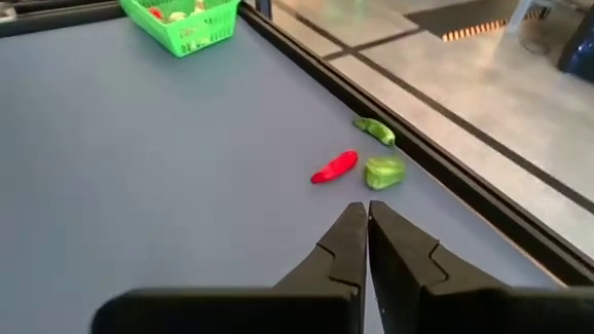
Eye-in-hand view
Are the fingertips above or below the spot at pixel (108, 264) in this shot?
Above.
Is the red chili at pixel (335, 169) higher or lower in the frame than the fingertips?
Higher.
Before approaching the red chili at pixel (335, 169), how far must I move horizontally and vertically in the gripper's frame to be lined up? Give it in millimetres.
4 left / 58 down
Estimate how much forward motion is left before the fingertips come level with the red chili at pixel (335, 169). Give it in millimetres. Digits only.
194
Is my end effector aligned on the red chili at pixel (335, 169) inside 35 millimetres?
No.
